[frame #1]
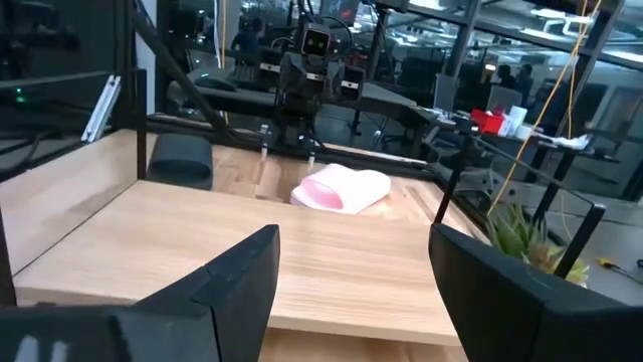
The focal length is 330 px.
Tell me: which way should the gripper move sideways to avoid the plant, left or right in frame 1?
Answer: Left.
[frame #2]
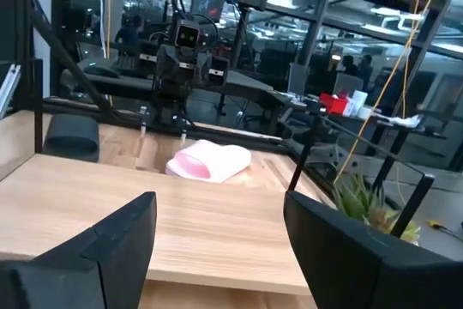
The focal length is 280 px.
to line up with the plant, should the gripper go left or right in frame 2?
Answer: Right.
